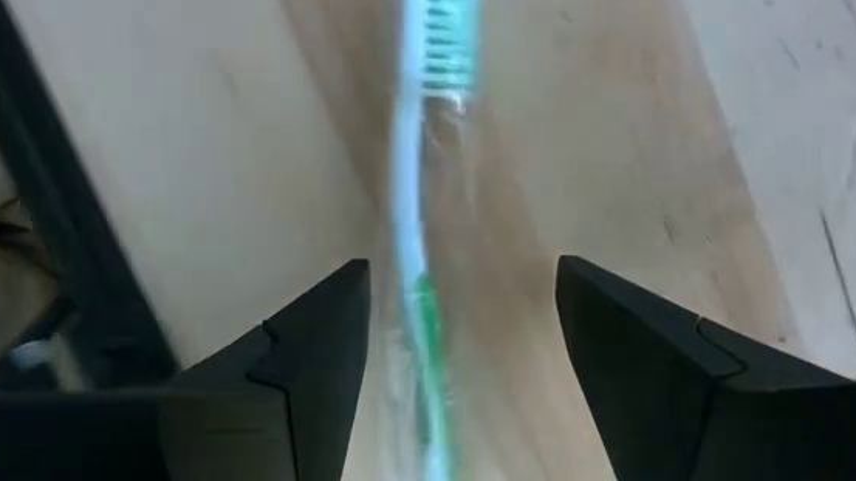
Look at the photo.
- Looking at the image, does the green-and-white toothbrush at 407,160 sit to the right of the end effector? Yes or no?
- no
